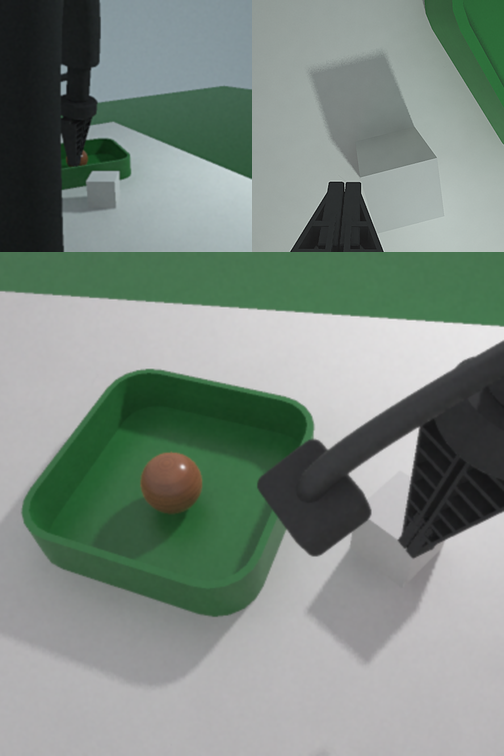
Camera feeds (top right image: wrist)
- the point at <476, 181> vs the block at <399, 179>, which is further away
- The point at <476, 181>
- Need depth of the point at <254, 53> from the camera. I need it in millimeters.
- 184 mm
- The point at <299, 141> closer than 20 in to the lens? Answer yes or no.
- Yes
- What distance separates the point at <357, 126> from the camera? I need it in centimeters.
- 22.1 cm
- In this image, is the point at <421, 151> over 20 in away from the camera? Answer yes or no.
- No
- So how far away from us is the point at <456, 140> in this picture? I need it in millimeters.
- 243 mm
